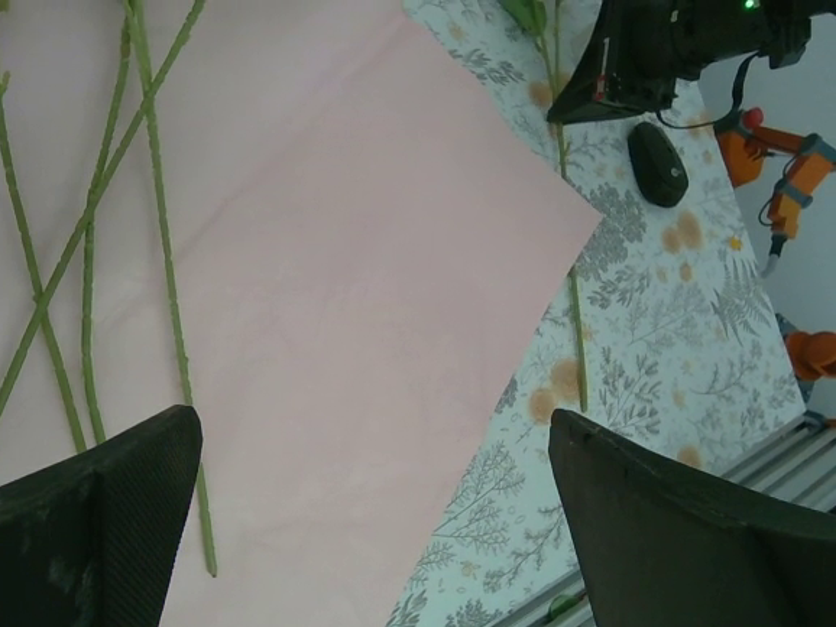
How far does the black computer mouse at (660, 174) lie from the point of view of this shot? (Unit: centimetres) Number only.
59.0

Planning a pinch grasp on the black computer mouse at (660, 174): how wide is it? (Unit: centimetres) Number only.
5.2

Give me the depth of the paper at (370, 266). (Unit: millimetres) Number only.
427

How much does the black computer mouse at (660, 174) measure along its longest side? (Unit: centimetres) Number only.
9.4

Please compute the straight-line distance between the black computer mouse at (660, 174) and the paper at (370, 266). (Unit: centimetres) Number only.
36.6

